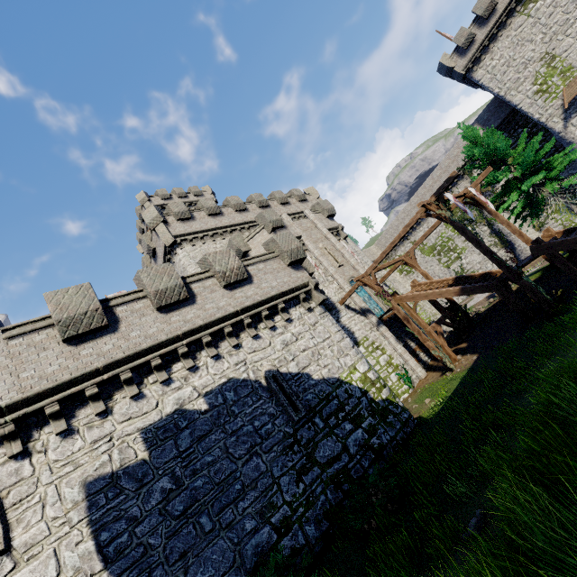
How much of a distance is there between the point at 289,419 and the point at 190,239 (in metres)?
18.4

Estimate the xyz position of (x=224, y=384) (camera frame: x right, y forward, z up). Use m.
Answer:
(-2.43, 11.05, -3.68)

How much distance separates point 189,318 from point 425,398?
42.8 feet

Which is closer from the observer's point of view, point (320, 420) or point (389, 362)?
point (320, 420)

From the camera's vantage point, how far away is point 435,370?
19.3 meters

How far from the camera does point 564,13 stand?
2578cm

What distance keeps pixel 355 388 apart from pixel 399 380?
8189 millimetres

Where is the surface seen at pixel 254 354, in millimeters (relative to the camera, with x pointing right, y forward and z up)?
(-1437, 12266, -2817)

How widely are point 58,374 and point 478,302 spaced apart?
1367 inches

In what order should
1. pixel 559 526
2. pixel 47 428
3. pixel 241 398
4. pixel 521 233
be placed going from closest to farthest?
pixel 559 526 → pixel 47 428 → pixel 241 398 → pixel 521 233

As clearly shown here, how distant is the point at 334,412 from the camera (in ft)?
39.4

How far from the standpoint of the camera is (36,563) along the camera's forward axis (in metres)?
6.83

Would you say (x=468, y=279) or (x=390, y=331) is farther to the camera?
(x=390, y=331)

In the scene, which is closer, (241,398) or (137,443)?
(137,443)

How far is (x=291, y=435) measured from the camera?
35.4 feet

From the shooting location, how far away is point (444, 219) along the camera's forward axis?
14.7 m

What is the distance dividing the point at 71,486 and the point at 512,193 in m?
26.1

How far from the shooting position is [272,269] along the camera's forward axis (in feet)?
49.5

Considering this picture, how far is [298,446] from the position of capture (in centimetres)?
1067

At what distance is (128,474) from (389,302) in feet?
51.9

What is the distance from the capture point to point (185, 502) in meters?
8.52

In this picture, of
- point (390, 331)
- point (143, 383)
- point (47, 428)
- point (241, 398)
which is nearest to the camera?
point (47, 428)

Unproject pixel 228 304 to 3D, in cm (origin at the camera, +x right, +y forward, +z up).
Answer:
(-264, 1273, -70)
